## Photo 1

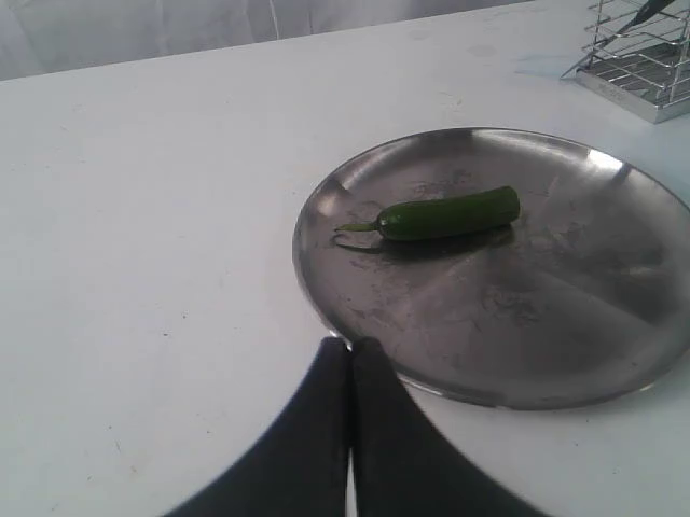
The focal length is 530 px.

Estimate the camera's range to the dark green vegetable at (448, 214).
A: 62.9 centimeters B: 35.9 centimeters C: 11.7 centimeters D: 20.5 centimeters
B
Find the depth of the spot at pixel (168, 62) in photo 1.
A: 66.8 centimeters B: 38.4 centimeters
A
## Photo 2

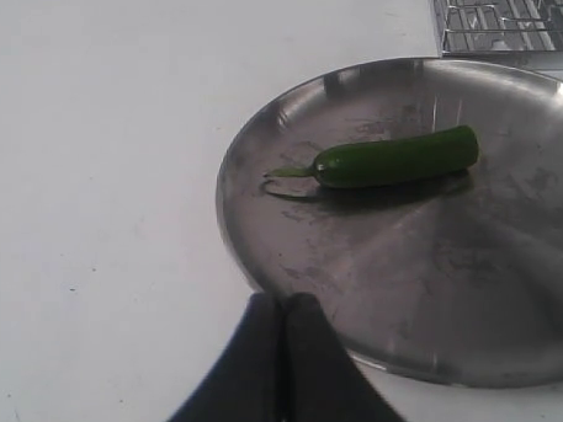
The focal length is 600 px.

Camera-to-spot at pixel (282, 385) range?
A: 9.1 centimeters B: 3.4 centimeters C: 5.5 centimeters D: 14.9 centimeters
A
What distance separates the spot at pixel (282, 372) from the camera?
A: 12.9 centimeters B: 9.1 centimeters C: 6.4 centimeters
B
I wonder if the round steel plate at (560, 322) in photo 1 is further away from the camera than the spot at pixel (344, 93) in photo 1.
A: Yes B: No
B
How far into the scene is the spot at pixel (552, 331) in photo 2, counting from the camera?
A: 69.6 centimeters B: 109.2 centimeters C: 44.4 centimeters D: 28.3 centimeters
D
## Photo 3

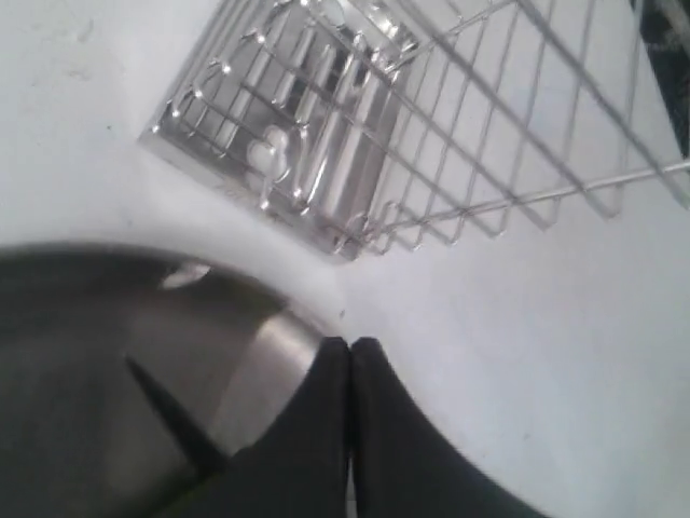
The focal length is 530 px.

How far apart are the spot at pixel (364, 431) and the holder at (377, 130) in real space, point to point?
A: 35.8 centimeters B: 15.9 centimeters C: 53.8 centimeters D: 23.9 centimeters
D
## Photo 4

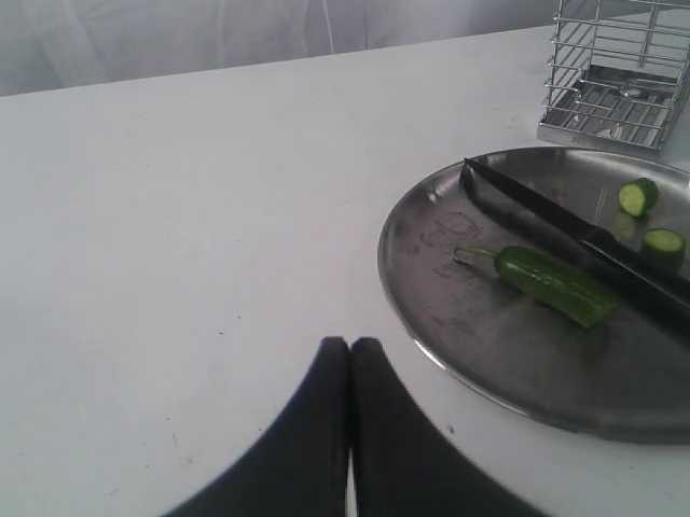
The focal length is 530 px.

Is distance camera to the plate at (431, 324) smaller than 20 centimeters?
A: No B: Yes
A
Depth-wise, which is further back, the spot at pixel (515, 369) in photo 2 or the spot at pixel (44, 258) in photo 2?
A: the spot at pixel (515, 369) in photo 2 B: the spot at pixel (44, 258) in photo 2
B
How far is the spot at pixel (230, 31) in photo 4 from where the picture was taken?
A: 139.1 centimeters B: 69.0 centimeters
B
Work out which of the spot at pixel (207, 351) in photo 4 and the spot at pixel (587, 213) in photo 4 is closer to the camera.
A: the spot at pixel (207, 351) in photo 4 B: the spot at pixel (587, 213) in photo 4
A
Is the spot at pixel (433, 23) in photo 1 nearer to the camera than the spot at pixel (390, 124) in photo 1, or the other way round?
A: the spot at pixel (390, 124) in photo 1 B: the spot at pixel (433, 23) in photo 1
A
